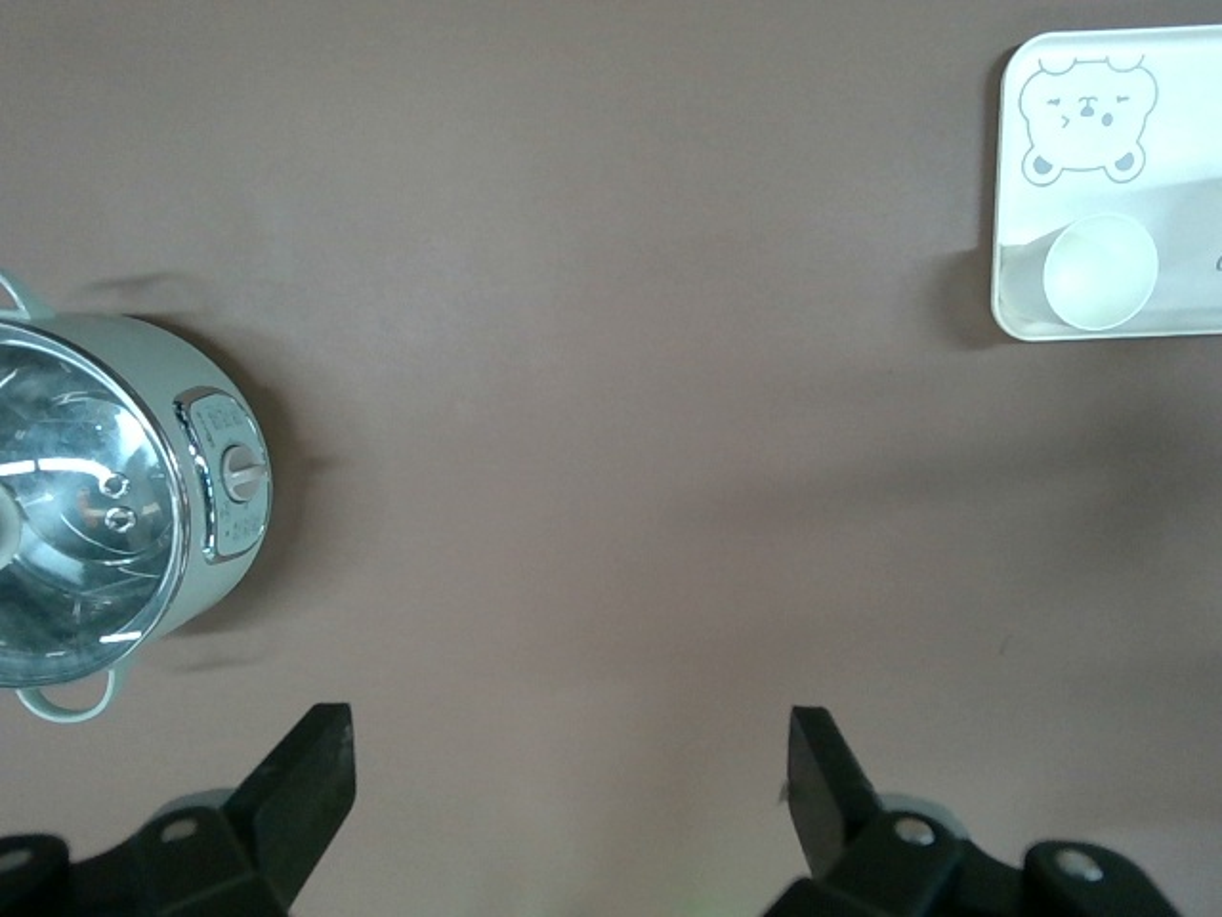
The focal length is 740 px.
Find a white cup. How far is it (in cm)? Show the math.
Location: (1093, 272)
Opposite edges: (1061, 229), (1102, 330)
Size in the image = sqrt((1102 - 1061)^2 + (330 - 229)^2) = 109 px
Actual size: about 7.6 cm
Distance from the camera = focal length * actual size / size in the image = 740 * 7.6 / 109 = 51.6 cm
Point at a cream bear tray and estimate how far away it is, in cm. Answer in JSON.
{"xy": [1110, 144], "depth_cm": 55.5}
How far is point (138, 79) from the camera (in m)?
0.547
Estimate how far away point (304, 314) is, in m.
0.578
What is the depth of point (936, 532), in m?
0.610
